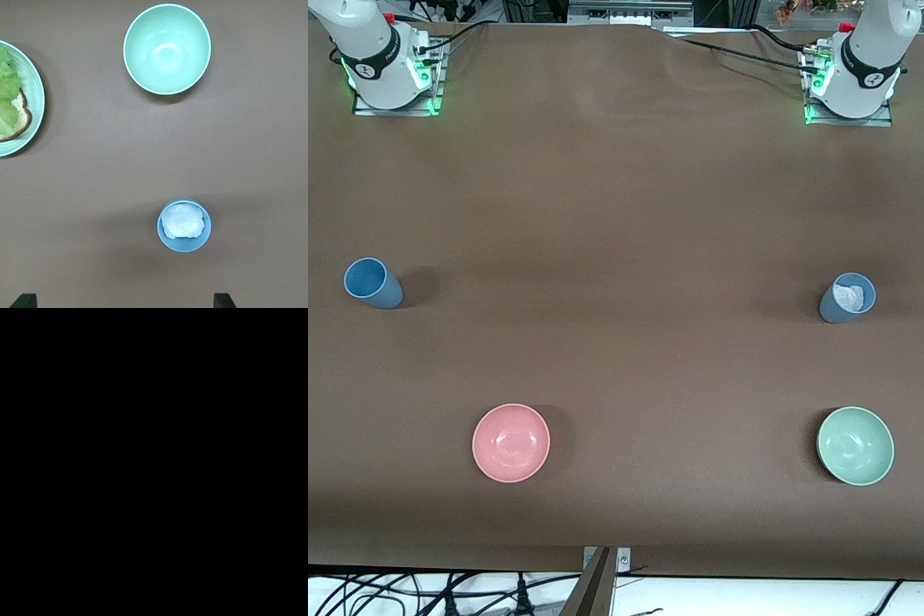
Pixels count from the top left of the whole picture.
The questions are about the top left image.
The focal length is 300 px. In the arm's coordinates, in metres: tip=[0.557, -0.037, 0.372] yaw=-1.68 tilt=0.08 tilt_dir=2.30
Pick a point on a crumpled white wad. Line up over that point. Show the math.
Crumpled white wad: at (184, 224)
Going straight down, the gripper lands at: (150, 190)
Offset right in the picture ≈ 0.054 m
Offset up in the picture ≈ -0.047 m
Picture right, in the arm's axes = (cos(yaw), sin(yaw)) = (cos(-1.68), sin(-1.68)) = (-0.109, -0.994)
Picture up, in the arm's axes = (-sin(yaw), cos(yaw)) = (0.994, -0.109)
Move = offset right * picture right + offset up * picture up = 0.054 * (-0.109, -0.994) + (-0.047) * (0.994, -0.109) = (-0.053, -0.049) m
Target = tip + move = (0.557, -0.037) + (-0.053, -0.049) = (0.504, -0.086) m
Length of the move = sqrt((-0.053)^2 + (-0.049)^2) = 0.072 m
Lined up before moving (within 0.02 m)? 0.072 >= 0.02, so no
